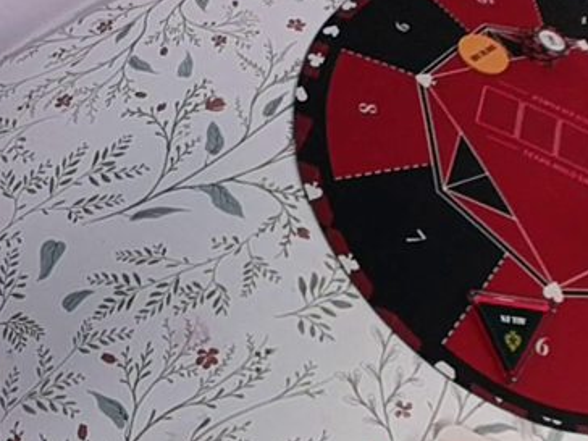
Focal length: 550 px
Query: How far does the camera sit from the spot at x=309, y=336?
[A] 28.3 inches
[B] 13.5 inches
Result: [B] 13.5 inches
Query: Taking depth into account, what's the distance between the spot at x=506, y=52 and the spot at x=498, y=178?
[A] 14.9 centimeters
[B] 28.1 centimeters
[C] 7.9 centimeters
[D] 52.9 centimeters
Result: [A] 14.9 centimeters
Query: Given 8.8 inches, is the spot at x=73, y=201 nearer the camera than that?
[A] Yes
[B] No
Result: [B] No
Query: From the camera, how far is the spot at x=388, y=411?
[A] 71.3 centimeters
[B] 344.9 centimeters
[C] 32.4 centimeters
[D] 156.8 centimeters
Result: [C] 32.4 centimeters
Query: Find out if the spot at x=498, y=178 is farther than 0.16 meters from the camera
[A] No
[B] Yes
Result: [B] Yes
